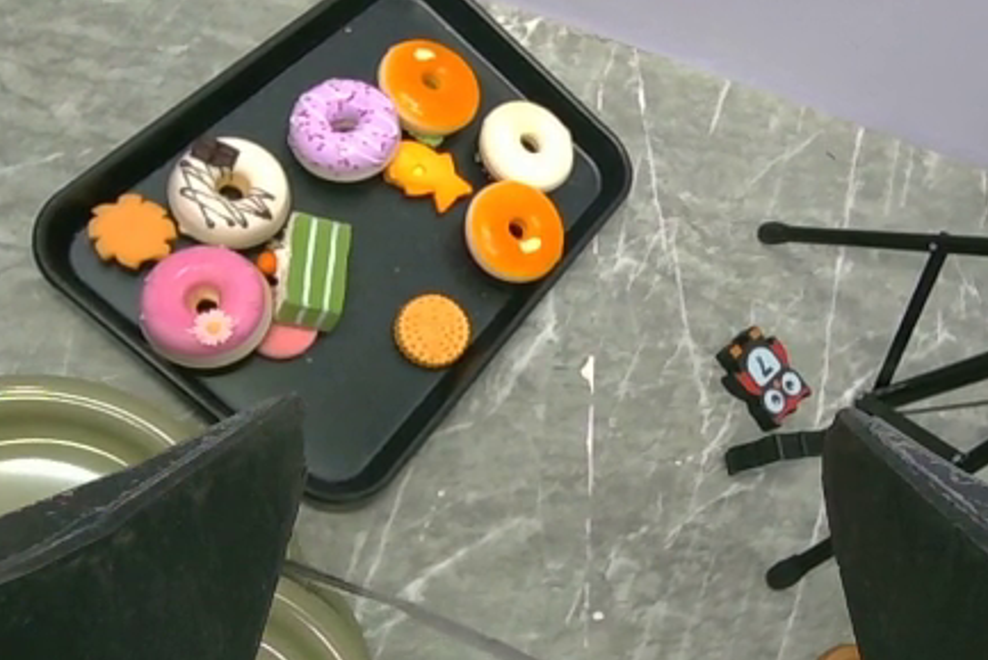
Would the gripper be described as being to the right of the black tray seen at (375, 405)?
yep

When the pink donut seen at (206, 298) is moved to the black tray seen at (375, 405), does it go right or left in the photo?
right

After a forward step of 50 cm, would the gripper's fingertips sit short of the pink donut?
nope

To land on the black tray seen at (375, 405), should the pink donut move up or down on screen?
down

